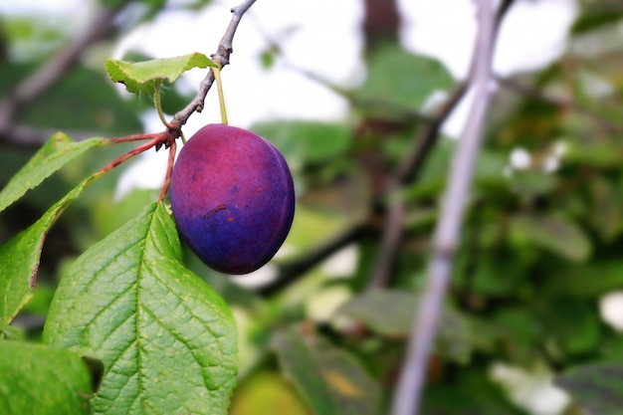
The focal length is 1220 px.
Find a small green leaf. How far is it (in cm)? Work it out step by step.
Position in the image: (153, 71)
Edges: (110, 78), (215, 64)
Apparent size = sqrt((215 - 110)^2 + (78 - 64)^2) = 106 px
True size ≈ 2.8 cm
Distance from the camera = focal length * true size / apparent size = 1220 * 2.8 / 106 = 32.2 cm
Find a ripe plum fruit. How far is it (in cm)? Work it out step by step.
Position in the image: (231, 197)
Edges: (215, 123), (245, 273)
Apparent size = sqrt((245 - 215)^2 + (273 - 123)^2) = 153 px
True size ≈ 4.4 cm
Distance from the camera = focal length * true size / apparent size = 1220 * 4.4 / 153 = 35.1 cm
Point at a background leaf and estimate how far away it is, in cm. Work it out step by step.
Position in the image: (401, 318)
Edges: (349, 301), (469, 340)
Apparent size = sqrt((469 - 349)^2 + (340 - 301)^2) = 126 px
True size ≈ 6.1 cm
Distance from the camera = focal length * true size / apparent size = 1220 * 6.1 / 126 = 59.1 cm
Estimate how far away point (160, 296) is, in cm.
33.9
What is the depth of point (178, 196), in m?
0.355
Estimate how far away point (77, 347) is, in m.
0.333
